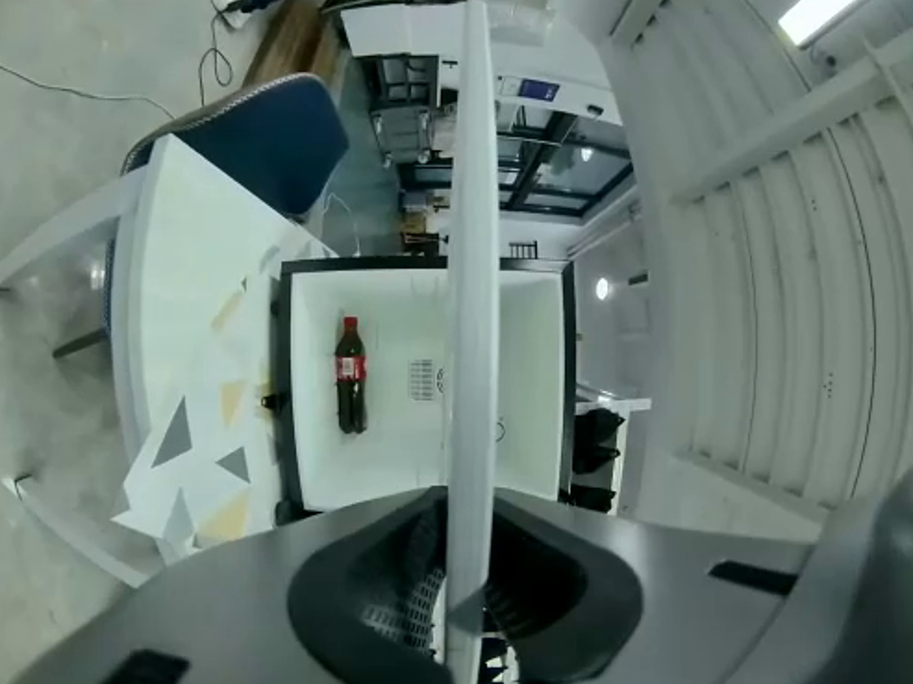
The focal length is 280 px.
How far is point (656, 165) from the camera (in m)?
1.570
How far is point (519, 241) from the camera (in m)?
5.703
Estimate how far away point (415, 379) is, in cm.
59.1
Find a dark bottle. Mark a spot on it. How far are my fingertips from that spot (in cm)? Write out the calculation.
Where the fingertips would meet: pixel (473, 485), depth ≈ 11.0 cm
Dark bottle: pixel (350, 351), depth ≈ 53.0 cm
Ahead = object depth - fingertip depth = 53.0 - 11.0 = 42.0 cm
Right of the fingertips ≈ -21.1 cm
Down from the fingertips ≈ -6.4 cm
Straight-line distance = √(ahead² + right² + down²) = √(42.0² + (-21.1)² + (-6.4)²) = 47.4 cm
